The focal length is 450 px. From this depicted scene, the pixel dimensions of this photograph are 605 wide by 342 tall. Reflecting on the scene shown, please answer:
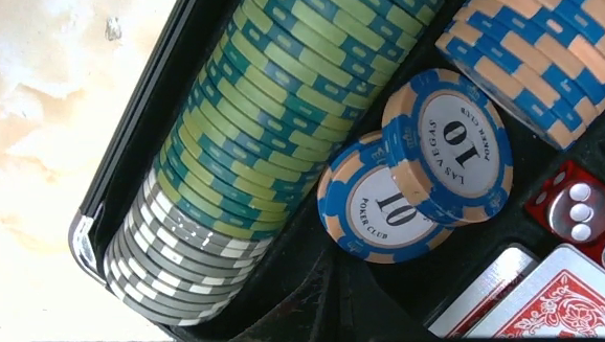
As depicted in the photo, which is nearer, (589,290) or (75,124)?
(589,290)

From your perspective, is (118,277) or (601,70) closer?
(601,70)

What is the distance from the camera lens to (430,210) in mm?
102

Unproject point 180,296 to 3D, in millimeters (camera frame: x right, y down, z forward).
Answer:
(-32, 34, 125)

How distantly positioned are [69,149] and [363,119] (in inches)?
4.71

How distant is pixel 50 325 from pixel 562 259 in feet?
0.683

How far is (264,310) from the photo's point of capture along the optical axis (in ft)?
0.501

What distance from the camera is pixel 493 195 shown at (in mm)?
106

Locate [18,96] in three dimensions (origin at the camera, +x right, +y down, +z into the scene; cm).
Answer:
(-10.3, -2.7, 17.9)

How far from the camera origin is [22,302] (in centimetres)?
20.9

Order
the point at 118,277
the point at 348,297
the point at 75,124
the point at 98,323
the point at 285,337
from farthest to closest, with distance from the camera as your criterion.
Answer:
the point at 98,323 → the point at 75,124 → the point at 118,277 → the point at 348,297 → the point at 285,337

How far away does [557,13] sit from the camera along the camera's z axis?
8.1 centimetres

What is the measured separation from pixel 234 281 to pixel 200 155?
1.56 inches

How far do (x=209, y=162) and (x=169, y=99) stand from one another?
0.029 metres

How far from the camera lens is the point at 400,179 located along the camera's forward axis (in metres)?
0.102

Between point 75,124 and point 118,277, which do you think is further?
point 75,124

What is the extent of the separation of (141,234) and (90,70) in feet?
0.248

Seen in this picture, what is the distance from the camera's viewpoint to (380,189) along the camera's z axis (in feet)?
0.371

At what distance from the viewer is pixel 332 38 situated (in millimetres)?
94

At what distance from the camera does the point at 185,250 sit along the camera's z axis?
0.118 m

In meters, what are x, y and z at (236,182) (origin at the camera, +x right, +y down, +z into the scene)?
(-0.015, 0.003, 0.109)

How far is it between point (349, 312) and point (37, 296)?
171 mm

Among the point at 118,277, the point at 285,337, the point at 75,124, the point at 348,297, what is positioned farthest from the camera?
the point at 75,124
